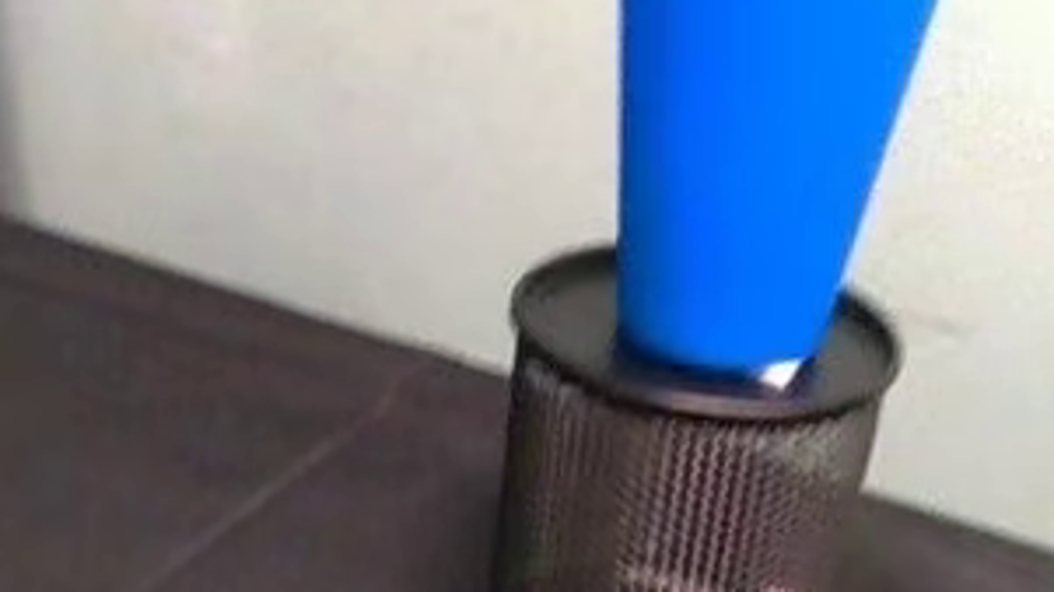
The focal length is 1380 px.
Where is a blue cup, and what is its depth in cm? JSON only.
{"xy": [768, 50], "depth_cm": 24.9}
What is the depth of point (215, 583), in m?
0.367
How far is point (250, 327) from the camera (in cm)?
51.1
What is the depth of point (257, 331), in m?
0.509
